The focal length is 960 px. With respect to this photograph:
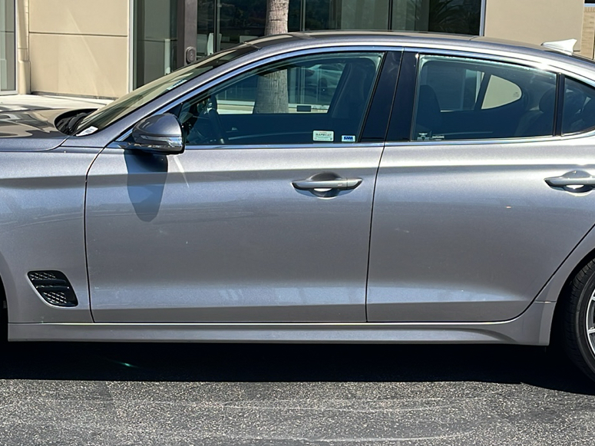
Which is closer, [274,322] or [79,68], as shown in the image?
[274,322]

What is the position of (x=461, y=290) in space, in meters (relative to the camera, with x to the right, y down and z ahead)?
(0.71, 0.29, 4.15)

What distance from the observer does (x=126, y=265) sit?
4058 millimetres

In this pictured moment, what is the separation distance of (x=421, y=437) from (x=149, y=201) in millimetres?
1464

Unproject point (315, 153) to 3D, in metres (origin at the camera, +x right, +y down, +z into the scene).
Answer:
(0.08, -0.29, 4.06)

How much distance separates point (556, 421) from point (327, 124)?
159cm

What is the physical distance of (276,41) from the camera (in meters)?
4.38

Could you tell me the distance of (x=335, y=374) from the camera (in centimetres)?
455

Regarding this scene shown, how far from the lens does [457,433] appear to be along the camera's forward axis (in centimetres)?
388

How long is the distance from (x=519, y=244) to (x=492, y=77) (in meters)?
0.80

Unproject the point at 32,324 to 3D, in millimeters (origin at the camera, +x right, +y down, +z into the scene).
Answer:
(-1127, 430, 4123)

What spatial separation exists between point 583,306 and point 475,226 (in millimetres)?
613

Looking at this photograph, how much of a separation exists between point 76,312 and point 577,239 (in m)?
2.16

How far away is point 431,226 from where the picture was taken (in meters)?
4.05

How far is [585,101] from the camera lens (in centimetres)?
426

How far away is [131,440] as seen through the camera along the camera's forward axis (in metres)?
3.73

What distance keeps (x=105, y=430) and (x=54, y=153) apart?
116 cm

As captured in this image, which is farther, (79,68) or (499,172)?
(79,68)

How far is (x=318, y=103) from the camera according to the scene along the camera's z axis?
4357 millimetres

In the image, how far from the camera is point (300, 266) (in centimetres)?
407

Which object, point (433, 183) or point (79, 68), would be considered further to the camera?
point (79, 68)
